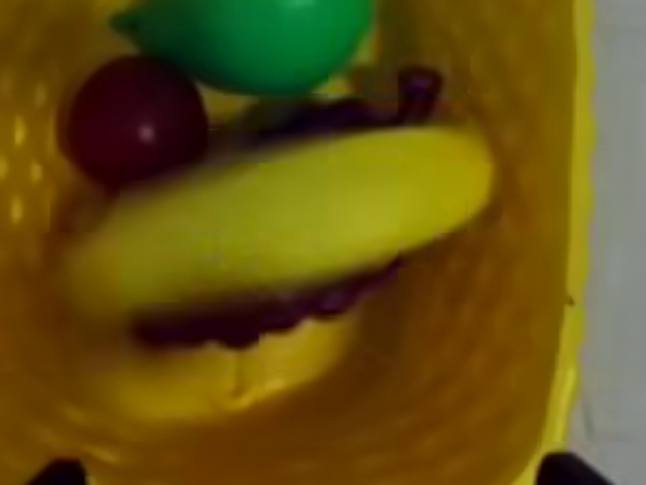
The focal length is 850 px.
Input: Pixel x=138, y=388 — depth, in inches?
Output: Roughly 11.4 in from the viewpoint.
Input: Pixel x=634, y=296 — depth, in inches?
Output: Roughly 13.8 in from the viewpoint.
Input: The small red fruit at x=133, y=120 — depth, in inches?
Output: Roughly 10.9 in from the viewpoint.
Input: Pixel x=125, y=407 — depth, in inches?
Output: Roughly 11.1 in from the viewpoint.
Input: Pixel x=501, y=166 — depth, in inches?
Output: Roughly 10.2 in from the viewpoint.
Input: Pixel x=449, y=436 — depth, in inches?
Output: Roughly 9.9 in from the viewpoint.
